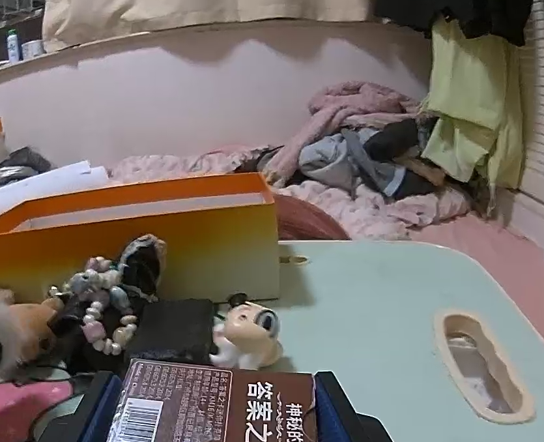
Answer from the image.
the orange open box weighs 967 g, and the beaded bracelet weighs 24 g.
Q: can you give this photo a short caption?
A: cluttered pale green table in a messy room
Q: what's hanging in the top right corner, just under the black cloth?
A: a yellow-green piece of fabric
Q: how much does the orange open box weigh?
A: the orange open box weighs 967 g.
Q: Which is at a greater distance from the camera, the brown card box at (214, 435) or the point at (174, 331)?
A: the point at (174, 331)
Q: Find the distance between the spot at pixel (470, 129) and the camera. Report lengths in cm. Round it.
A: 100 centimeters
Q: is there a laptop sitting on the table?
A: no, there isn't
Q: Please tell me the depth of the cartoon figurine at (252, 331) as seen from the camera. Report lengths in cm. Round it.
A: 17 centimeters
